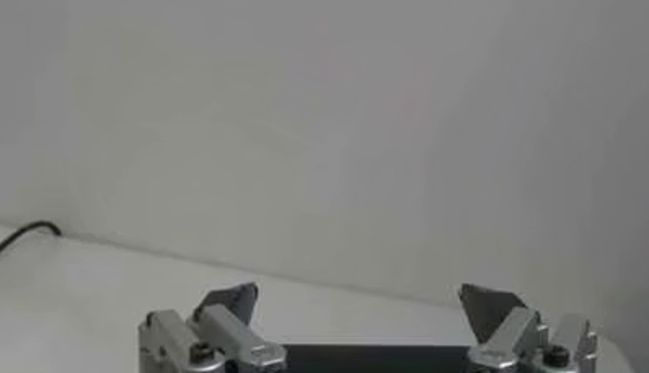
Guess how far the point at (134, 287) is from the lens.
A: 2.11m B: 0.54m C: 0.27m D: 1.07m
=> B
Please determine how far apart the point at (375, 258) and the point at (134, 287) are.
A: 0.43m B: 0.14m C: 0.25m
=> C
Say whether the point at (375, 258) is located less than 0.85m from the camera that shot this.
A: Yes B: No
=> A
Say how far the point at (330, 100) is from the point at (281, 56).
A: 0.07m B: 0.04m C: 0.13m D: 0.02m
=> A
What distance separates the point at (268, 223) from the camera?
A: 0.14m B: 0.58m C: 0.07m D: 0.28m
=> B
